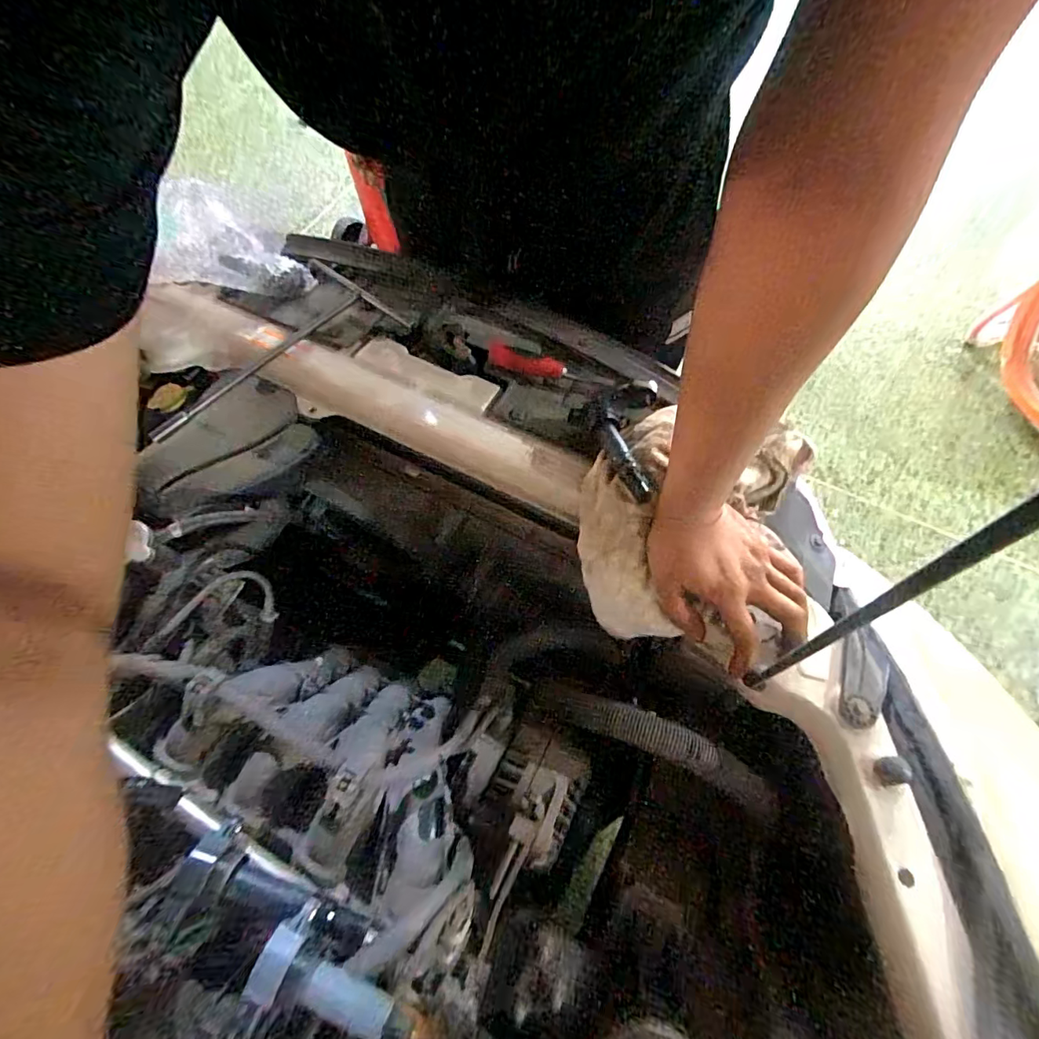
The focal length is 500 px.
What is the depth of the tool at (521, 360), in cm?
57.4
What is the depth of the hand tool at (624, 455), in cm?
49.2
